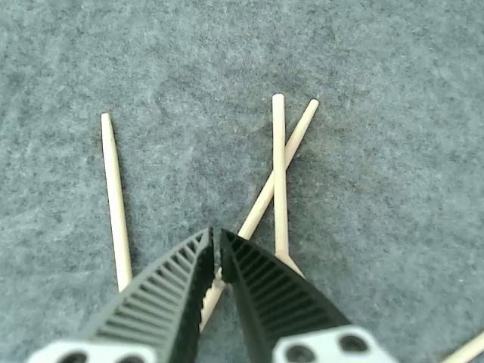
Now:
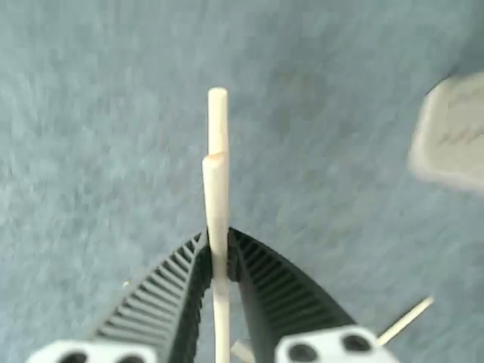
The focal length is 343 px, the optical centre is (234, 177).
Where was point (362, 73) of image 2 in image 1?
out of view
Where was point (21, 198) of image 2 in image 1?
out of view
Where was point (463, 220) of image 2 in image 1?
out of view
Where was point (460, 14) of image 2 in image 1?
out of view
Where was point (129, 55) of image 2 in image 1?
out of view
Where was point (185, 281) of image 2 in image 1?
on the gripper
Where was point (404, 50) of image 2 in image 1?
out of view
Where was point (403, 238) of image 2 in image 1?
out of view
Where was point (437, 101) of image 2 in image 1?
out of view
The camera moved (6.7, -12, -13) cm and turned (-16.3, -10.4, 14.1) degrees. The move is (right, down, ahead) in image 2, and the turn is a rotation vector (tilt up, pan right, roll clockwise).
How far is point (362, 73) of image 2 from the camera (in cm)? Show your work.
In image 1: out of view, so can't triangulate
Estimated depth ~ 23.0 cm
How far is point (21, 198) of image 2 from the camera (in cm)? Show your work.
In image 1: out of view, so can't triangulate
Estimated depth ~ 24.0 cm
